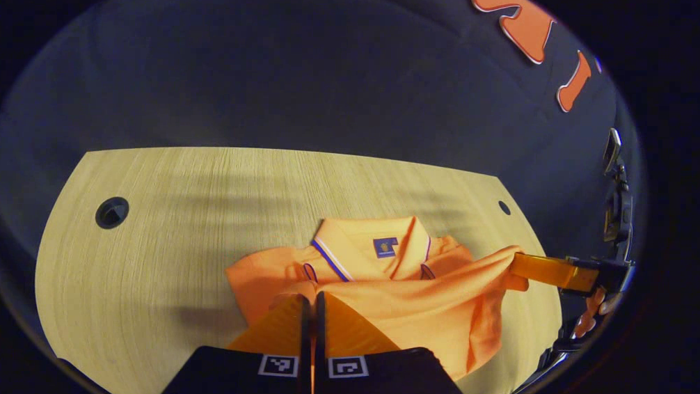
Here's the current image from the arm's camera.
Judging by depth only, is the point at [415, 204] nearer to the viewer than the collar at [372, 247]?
no
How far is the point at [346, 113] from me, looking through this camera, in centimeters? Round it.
30 cm from the camera.
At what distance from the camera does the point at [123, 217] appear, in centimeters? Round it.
I'd say 17 cm.
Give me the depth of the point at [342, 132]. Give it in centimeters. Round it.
33 cm, roughly.
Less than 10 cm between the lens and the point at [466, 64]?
no
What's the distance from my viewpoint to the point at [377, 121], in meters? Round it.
About 0.32 m.
